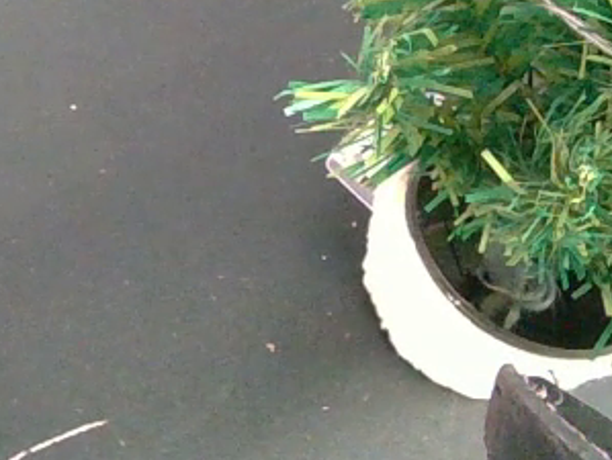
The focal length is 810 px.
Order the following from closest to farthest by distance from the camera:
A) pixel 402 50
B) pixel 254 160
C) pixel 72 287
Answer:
pixel 402 50, pixel 72 287, pixel 254 160

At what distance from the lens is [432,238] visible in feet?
1.07

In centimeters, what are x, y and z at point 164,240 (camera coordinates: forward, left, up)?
(33.7, 6.0, -0.4)

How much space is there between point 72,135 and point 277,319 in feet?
0.40

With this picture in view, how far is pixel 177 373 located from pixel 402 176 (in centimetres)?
11.4

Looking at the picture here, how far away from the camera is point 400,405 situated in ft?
1.07

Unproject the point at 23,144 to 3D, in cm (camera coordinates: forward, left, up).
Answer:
(34.3, 12.5, 3.8)

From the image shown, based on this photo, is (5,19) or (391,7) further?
(5,19)

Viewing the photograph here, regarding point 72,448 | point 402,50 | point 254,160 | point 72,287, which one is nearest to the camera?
point 402,50

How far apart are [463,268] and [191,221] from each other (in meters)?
0.11

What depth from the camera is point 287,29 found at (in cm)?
40.5

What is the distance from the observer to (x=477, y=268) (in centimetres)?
32.1

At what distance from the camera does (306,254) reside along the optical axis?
1.144 ft

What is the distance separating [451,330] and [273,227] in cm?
9.5

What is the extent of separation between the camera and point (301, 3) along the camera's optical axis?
41.6cm

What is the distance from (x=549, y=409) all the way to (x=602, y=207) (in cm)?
11.4

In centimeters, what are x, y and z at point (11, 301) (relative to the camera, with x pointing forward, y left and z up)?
(31.0, 11.6, -2.9)

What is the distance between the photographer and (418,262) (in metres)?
0.28

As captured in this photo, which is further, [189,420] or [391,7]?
[189,420]

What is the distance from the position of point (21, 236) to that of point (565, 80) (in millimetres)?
227

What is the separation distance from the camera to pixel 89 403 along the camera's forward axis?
0.30 meters

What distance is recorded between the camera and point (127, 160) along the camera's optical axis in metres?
0.35

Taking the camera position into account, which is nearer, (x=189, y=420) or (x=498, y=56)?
(x=498, y=56)
